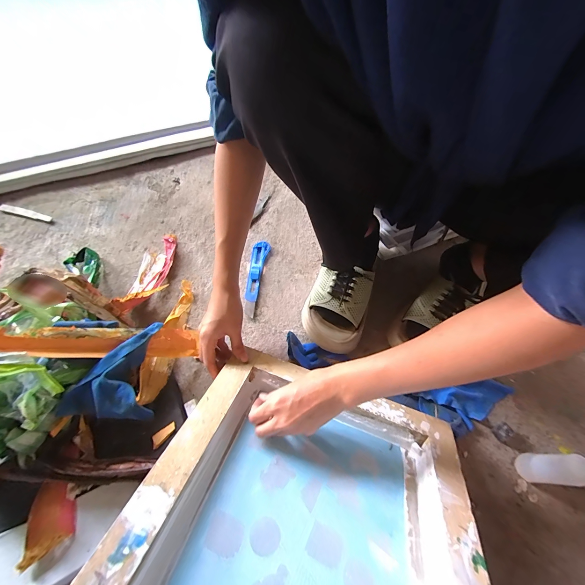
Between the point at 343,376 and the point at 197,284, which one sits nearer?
the point at 343,376

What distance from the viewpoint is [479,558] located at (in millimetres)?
256

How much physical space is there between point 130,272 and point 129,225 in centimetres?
12.5

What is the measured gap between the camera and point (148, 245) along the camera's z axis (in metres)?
0.558

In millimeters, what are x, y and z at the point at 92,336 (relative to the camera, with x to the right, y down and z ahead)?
(-262, 58, 360)

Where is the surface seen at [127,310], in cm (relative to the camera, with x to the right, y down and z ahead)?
(-26.8, 2.9, 44.8)

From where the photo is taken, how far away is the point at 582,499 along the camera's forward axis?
0.374m

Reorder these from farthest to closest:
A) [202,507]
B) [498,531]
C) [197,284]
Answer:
[197,284]
[498,531]
[202,507]

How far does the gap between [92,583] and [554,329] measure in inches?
14.59

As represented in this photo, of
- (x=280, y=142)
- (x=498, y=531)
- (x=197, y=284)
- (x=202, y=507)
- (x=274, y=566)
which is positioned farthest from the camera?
(x=197, y=284)

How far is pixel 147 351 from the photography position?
1.282 ft

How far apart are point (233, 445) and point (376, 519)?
0.580 ft

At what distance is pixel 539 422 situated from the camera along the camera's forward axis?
1.367 ft

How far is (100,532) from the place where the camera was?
32.0cm

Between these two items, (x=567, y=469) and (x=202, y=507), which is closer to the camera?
(x=202, y=507)

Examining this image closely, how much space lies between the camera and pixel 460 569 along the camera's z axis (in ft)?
0.807

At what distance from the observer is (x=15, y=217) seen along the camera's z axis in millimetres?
568

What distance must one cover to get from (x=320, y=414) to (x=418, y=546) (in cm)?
16.1

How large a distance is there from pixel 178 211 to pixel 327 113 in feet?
1.582

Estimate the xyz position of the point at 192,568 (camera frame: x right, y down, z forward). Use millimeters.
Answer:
(-86, 237, 236)

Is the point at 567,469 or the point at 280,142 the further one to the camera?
the point at 567,469

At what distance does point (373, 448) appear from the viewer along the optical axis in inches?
14.54

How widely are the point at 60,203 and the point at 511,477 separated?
0.945 meters
